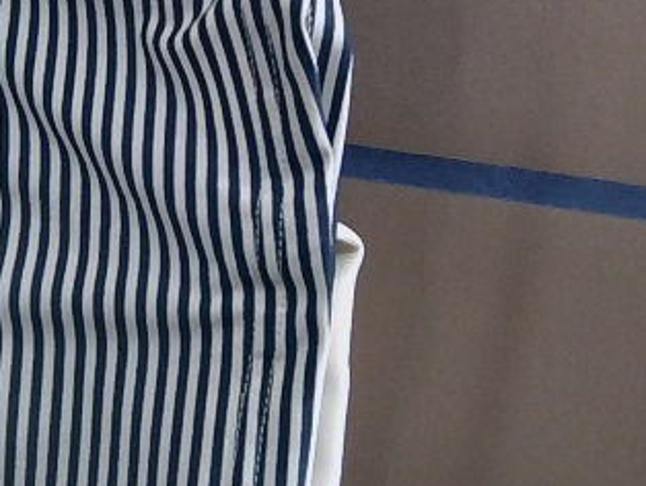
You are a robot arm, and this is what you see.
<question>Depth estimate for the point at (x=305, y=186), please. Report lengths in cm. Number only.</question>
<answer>26.1</answer>
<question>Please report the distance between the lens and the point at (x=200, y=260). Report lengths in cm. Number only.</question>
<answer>26.8</answer>
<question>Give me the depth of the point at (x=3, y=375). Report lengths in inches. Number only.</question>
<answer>10.7</answer>
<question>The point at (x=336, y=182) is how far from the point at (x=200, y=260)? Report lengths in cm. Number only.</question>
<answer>4.4</answer>
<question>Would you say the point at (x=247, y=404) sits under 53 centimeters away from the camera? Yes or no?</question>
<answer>Yes.</answer>
